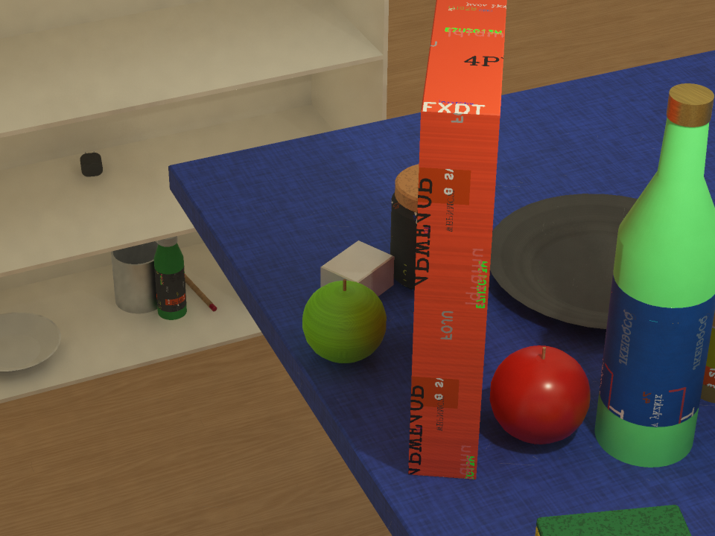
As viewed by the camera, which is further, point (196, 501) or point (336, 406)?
point (196, 501)

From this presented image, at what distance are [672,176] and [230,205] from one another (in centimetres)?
53.4

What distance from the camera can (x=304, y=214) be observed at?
154.9cm

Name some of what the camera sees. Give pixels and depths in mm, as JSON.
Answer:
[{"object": "block", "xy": [361, 268], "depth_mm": 1421}, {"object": "bottle", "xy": [662, 299], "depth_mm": 1175}]

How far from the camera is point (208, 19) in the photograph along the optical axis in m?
2.412

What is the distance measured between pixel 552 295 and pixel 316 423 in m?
0.950

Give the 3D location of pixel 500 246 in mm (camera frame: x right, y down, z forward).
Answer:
(126, -19, 1477)

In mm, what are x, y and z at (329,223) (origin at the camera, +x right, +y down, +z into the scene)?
(-26, -41, 1536)

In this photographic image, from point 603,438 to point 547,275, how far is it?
0.226 metres

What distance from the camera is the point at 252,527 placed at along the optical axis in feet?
7.118

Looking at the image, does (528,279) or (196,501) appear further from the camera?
(196,501)

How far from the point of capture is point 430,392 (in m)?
1.207

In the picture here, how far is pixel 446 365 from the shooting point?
1.191m

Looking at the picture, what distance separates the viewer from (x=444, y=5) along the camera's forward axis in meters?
1.200

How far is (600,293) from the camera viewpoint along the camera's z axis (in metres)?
1.442

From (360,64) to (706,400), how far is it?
1189 mm

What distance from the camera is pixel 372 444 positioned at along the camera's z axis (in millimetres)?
1283

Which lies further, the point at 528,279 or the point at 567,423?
the point at 528,279
